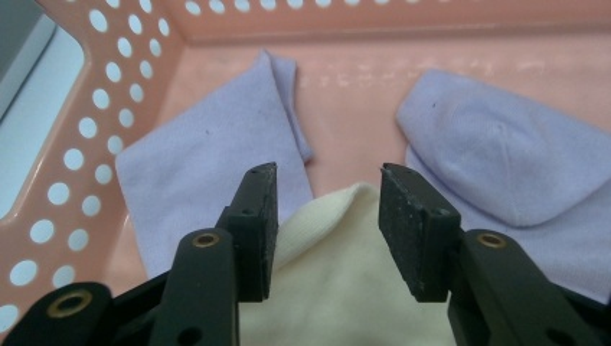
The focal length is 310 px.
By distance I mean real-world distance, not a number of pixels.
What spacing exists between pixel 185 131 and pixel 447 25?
0.472ft

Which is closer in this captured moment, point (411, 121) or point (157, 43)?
point (411, 121)

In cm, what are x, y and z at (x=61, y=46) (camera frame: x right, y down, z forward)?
(-17.6, -9.1, 22.4)

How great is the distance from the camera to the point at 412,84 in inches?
6.13

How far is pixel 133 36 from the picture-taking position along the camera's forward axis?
0.155 meters

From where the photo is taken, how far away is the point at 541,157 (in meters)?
0.116

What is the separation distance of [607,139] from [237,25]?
0.594 ft

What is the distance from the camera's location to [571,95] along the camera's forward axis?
13.8 cm

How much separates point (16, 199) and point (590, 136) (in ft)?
0.694

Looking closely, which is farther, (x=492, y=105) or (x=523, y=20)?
(x=523, y=20)

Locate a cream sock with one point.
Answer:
[339,289]

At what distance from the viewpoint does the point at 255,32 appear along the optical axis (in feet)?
0.606

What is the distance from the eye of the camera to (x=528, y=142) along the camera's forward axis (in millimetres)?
118

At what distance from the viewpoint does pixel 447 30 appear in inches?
6.43

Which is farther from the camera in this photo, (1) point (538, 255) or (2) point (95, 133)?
(2) point (95, 133)

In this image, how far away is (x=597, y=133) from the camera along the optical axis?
11.7cm

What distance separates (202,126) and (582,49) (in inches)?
7.17

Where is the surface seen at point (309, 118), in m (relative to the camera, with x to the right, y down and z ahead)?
(0.002, -0.027, 0.159)
